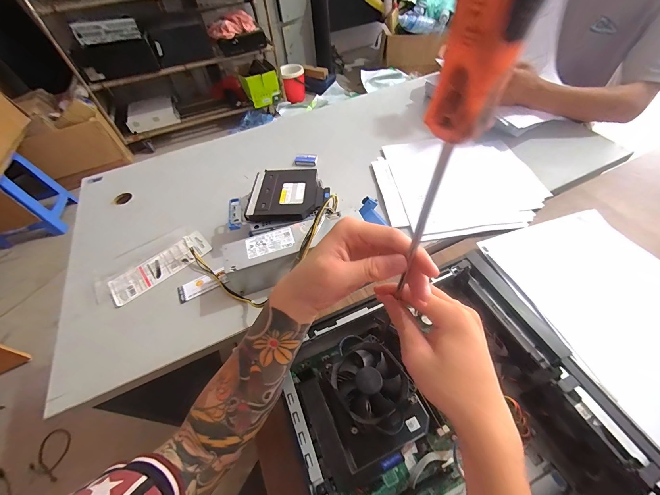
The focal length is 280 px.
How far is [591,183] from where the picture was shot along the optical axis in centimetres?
59.2

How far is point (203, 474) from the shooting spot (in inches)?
11.50

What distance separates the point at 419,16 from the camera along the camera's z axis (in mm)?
2243

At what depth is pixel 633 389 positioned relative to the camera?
1.161ft

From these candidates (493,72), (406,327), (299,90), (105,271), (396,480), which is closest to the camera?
(493,72)

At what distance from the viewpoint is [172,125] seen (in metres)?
2.122

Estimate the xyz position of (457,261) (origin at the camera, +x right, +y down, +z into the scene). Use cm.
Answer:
(18.0, 2.0, 39.7)

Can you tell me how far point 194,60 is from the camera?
2.050m

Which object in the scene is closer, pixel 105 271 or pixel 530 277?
pixel 530 277

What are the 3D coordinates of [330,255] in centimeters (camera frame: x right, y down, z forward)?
(0.0, 0.6, 24.1)

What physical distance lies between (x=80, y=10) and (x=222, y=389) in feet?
8.794

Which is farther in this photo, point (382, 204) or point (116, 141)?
point (116, 141)

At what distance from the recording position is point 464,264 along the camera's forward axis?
1.288 feet

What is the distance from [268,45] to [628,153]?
7.582 ft

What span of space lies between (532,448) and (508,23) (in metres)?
0.435

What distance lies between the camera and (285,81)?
7.967ft

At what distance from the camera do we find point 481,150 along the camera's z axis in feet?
2.229

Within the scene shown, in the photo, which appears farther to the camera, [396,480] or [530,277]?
[530,277]

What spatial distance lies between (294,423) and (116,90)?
8.517 feet

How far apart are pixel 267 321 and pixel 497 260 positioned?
40.3 centimetres

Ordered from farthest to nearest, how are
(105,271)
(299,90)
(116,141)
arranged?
(299,90), (116,141), (105,271)

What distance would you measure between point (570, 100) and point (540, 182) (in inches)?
9.91

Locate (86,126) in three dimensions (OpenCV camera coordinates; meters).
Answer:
(-1.622, -0.805, 1.878)
